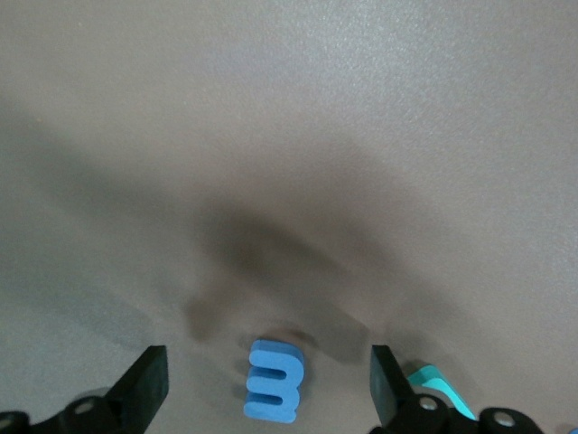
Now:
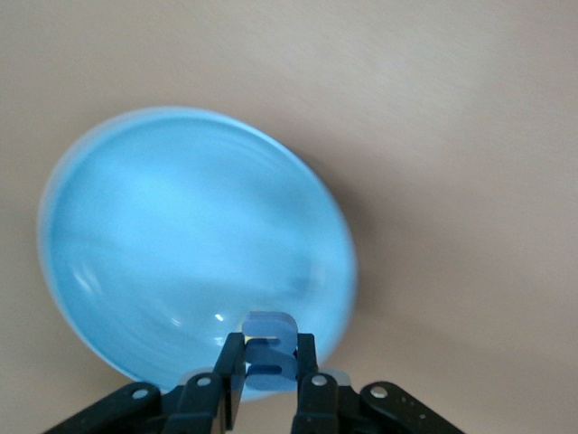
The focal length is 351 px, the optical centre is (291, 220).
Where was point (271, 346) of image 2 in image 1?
moved
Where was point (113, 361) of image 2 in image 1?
out of view
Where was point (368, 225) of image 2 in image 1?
out of view
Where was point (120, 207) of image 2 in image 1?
out of view
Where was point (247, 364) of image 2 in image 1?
moved
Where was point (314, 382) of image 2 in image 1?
on the gripper
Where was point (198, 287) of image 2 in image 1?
out of view
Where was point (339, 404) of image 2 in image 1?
on the gripper
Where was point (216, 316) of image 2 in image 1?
out of view
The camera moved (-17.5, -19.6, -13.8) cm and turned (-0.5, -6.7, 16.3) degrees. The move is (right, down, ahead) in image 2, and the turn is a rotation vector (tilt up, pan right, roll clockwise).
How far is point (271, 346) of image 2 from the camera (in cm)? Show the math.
Same point in image 1: it moved, so can't triangulate
Depth by eye ≈ 15.2 cm
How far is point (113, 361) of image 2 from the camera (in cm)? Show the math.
Same point in image 1: out of view, so can't triangulate
Depth by eye ≈ 24.4 cm
